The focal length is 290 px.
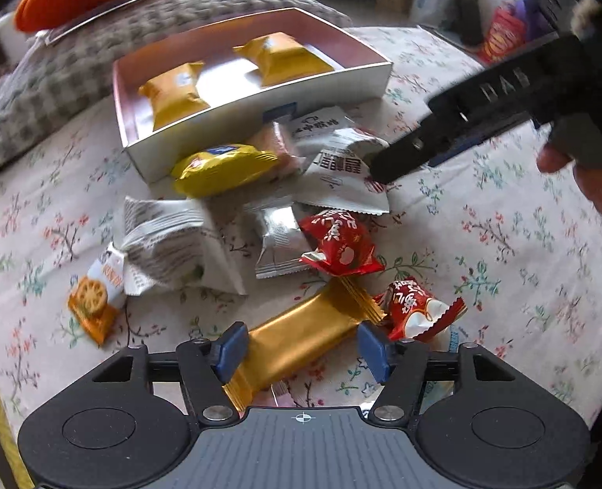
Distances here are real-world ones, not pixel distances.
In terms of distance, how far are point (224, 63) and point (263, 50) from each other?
82 mm

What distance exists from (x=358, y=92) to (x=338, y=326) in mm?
218

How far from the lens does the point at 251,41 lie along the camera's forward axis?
0.259 meters

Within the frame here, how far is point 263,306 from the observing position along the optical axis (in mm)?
178

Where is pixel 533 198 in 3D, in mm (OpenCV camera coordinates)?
(242, -52, 232)

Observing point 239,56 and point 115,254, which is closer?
point 115,254

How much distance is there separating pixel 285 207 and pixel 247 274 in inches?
1.98

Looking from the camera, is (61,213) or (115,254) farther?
(61,213)

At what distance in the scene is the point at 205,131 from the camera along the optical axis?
204 millimetres

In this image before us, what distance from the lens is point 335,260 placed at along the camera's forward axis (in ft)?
0.548

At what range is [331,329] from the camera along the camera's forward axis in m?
0.158

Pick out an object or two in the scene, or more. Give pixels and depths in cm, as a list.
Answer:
- gold bar [300, 339]: 15.5 cm

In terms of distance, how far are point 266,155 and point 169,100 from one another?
0.354 ft

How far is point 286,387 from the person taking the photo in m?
0.154

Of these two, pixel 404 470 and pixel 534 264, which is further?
pixel 534 264

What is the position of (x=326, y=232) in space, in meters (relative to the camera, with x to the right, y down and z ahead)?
(0.015, -0.007, 0.173)

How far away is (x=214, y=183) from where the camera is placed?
0.545ft

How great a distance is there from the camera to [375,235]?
0.669 ft
